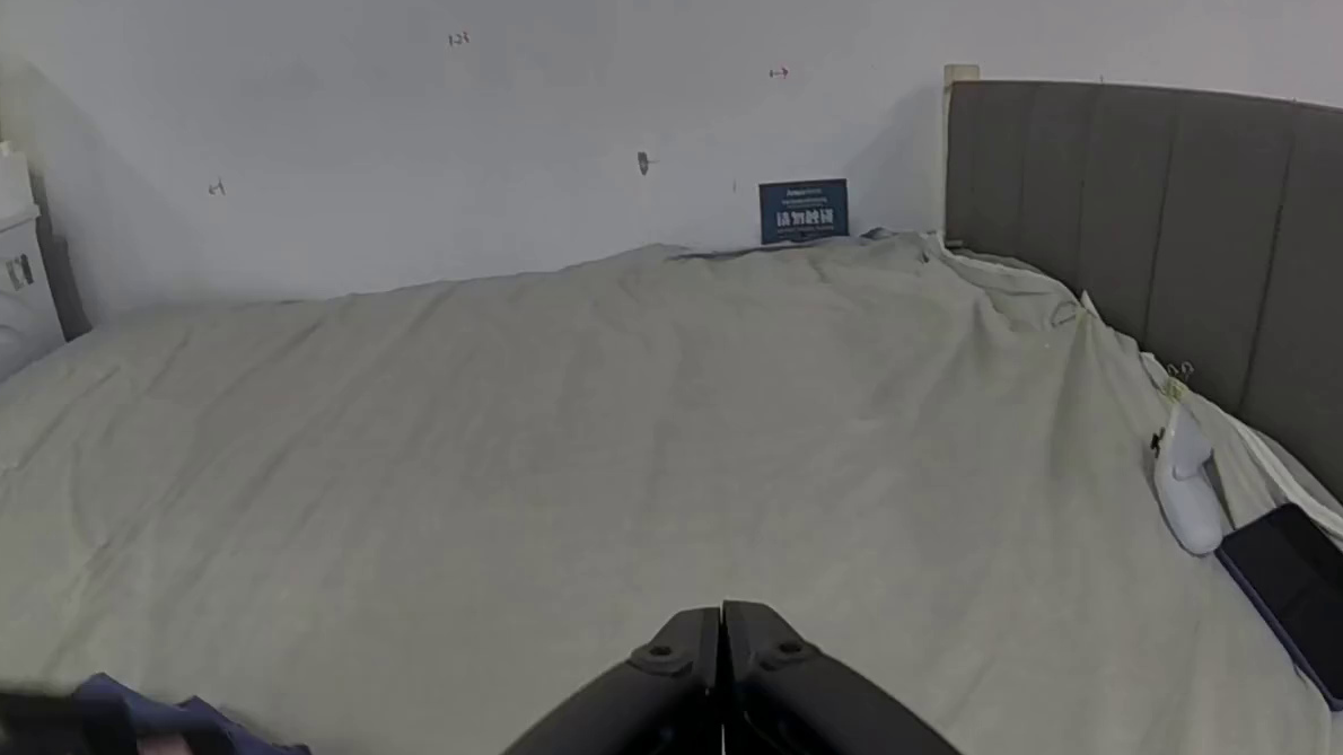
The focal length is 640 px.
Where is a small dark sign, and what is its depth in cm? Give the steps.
Position in the image: (796, 208)
Opposite edges: (761, 214), (846, 209)
Size in pixels = √((846 - 761)² + (214 - 209)²) = 85 px
Real size ≈ 17.4 cm
Depth = focal length · real size / size in pixels = 640 · 17.4 / 85 = 131.0 cm
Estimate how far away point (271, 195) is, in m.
1.123
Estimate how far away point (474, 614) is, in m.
0.379
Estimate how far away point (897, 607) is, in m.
0.369
